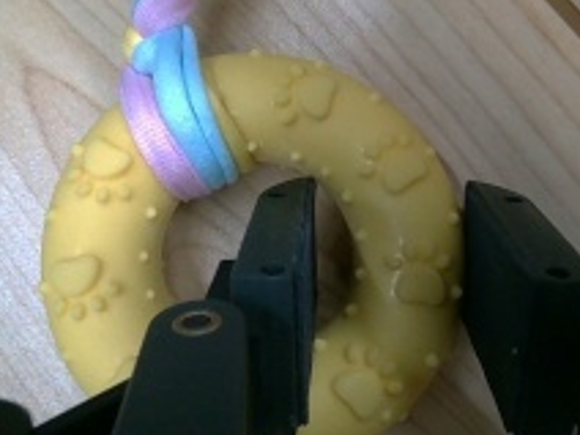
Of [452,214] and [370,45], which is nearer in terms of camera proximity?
[452,214]

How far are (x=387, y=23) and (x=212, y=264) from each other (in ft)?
0.192

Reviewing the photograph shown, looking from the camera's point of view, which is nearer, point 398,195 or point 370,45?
point 398,195

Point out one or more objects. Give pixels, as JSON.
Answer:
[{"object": "pastel braided rope", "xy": [176, 88]}, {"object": "yellow rubber ring toy", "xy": [392, 222]}]

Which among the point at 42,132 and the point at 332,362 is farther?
the point at 42,132

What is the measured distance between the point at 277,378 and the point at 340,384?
14 mm

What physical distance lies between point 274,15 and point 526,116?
0.177 ft

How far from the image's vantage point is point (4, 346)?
11.3 centimetres

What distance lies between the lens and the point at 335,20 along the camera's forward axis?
0.118 metres

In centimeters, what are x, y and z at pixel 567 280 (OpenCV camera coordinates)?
(3.3, 0.8, 6.8)

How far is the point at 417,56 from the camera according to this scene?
0.380 feet

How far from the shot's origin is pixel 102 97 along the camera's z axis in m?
0.119

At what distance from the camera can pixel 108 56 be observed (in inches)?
4.73

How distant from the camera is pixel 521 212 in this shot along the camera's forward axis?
0.084 metres

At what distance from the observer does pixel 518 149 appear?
0.112 meters

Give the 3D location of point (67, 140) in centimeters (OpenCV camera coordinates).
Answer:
(-4.2, -1.5, 11.8)

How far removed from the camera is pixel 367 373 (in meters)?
0.085
